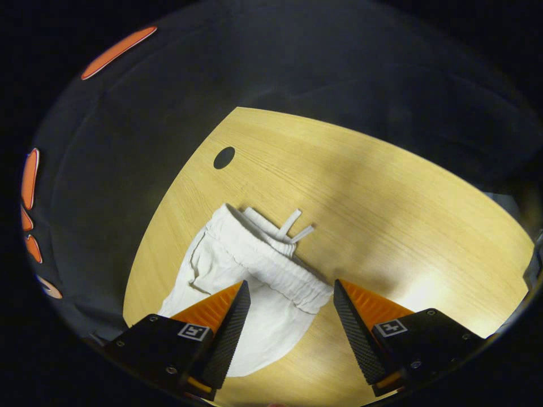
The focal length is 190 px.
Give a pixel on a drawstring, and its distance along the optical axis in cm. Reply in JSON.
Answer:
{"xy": [289, 224], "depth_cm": 20.9}

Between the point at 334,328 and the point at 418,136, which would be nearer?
the point at 334,328

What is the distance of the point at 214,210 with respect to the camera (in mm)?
290

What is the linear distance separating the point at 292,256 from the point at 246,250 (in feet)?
0.17

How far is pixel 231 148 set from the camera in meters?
0.34

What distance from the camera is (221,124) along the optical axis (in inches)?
16.24

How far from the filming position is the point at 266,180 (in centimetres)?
25.9

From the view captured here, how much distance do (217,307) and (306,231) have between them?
131 mm

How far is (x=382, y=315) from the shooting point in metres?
0.07

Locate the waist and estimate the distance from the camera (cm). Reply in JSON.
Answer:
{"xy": [268, 260], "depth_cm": 18.6}

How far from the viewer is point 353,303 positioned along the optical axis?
0.295 feet

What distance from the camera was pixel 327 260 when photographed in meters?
0.17

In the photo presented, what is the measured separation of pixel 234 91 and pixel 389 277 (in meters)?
0.52

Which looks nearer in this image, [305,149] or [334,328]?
[334,328]

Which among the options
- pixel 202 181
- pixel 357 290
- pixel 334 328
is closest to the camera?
pixel 357 290

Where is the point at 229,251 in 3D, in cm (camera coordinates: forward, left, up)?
(21.1, 5.2, -6.6)

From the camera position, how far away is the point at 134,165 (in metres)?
0.31

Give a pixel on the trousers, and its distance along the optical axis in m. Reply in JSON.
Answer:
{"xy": [268, 317], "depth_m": 0.164}

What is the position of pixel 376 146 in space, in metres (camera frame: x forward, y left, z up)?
(0.195, -0.134, 0.085)

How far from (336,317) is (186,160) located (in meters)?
0.47
